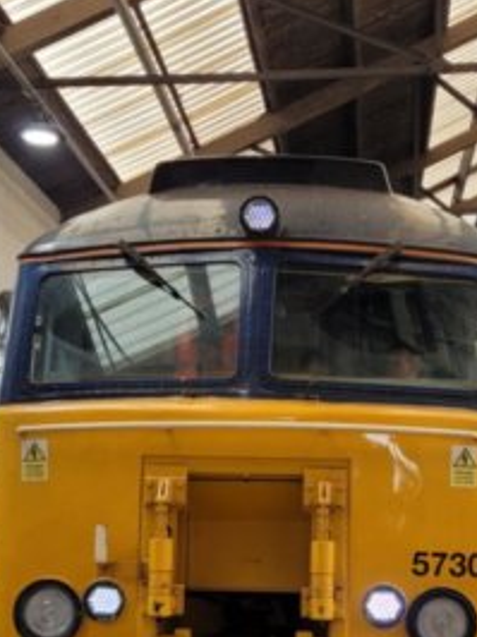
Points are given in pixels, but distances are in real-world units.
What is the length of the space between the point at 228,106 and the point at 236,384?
9496 mm

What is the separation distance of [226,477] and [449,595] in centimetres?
107

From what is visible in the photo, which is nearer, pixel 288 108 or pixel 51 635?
pixel 51 635

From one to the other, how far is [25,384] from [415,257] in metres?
1.88

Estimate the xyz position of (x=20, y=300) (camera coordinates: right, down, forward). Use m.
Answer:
(-1.03, -0.07, 5.05)

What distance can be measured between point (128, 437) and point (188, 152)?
9.38m

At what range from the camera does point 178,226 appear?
4916 millimetres

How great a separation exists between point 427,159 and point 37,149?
6.03 meters

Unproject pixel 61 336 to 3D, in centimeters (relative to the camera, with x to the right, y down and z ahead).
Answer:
(-82, 10, 493)

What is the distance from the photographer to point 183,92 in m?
13.1

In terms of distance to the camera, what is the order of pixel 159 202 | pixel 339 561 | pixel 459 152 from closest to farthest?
1. pixel 339 561
2. pixel 159 202
3. pixel 459 152

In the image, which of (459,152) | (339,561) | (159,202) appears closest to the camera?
(339,561)

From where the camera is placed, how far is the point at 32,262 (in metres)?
5.11

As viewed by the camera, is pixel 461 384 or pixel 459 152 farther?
pixel 459 152

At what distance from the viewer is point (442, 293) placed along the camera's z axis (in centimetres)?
474

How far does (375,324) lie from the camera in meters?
4.69

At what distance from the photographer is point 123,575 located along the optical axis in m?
4.34

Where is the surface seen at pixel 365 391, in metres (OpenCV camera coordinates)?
(0.56, 0.32, 4.53)

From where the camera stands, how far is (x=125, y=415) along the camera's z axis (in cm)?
450

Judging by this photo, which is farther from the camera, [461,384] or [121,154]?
[121,154]

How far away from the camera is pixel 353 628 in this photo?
164 inches

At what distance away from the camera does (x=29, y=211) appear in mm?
14028

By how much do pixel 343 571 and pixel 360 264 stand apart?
1396 mm
